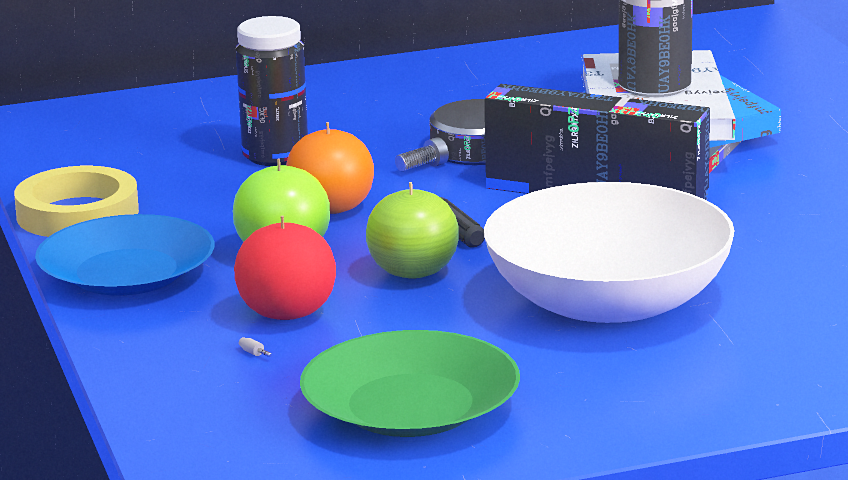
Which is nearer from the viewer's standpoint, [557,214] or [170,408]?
[170,408]

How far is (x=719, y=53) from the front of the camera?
2.602 metres

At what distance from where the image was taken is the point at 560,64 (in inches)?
101.79

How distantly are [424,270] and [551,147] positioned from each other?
217 mm

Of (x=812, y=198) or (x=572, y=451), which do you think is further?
(x=812, y=198)

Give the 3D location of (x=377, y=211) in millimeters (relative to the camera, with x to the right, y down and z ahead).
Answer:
(-38, -23, 2103)

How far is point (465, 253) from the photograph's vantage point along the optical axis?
216.7cm

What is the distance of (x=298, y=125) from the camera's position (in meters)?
2.348

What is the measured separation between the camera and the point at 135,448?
1867mm

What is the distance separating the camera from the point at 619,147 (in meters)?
2.229

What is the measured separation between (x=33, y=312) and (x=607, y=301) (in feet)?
2.881

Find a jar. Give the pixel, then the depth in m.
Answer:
(271, 88), 2.321 m

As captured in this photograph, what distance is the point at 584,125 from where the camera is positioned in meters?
2.234

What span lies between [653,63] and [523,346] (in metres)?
0.414

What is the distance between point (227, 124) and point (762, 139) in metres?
0.502

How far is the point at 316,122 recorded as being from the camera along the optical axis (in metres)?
2.457

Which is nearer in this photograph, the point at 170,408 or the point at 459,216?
the point at 170,408

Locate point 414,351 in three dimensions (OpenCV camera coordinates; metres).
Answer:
(-0.007, 0.084, 1.968)

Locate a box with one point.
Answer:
(592, 141)
